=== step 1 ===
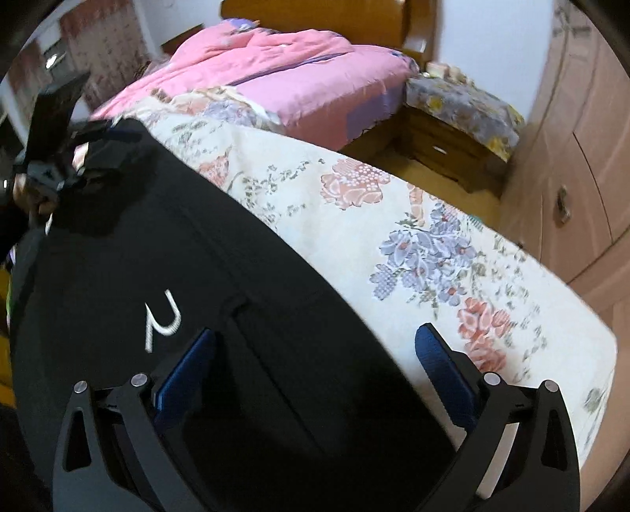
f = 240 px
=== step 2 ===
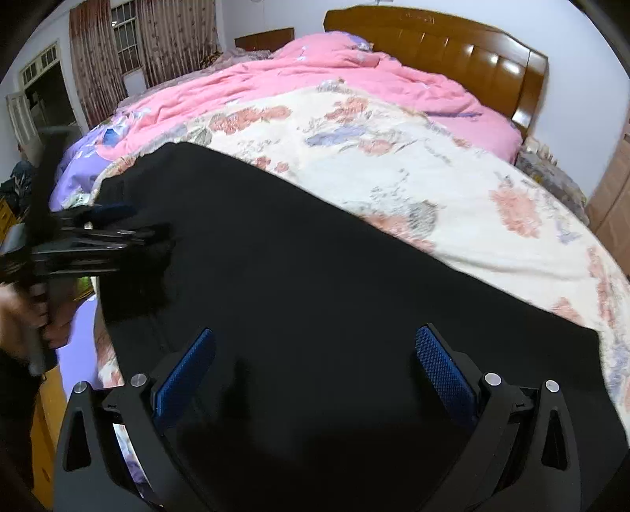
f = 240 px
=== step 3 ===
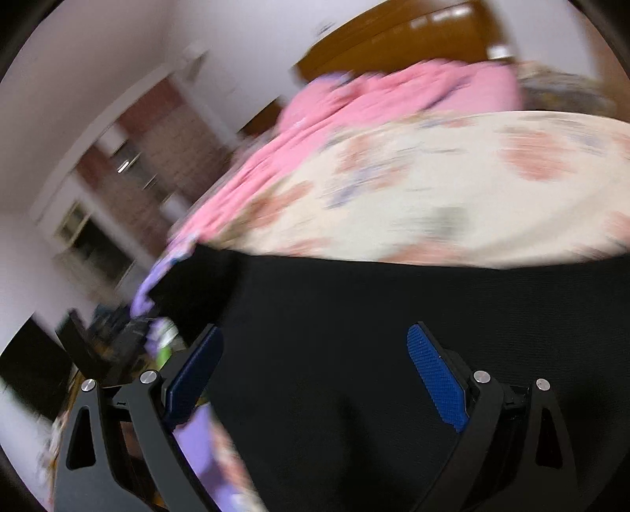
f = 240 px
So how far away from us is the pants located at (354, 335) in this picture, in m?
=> Around 0.182 m
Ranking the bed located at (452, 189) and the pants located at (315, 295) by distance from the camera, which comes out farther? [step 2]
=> The bed
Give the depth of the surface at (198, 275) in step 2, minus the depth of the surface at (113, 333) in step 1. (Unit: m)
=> 0.055 m
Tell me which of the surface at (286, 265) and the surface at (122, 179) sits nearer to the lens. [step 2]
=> The surface at (286, 265)
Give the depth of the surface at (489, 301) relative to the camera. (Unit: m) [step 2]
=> Around 0.140 m
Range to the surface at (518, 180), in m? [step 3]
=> Around 0.173 m
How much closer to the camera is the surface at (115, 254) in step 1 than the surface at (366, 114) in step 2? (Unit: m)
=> 0.250 m
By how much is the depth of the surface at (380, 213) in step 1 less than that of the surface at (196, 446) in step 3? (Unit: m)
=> 0.176 m
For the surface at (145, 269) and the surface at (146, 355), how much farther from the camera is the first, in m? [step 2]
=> Around 0.040 m
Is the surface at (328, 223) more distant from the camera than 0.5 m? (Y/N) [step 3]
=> N
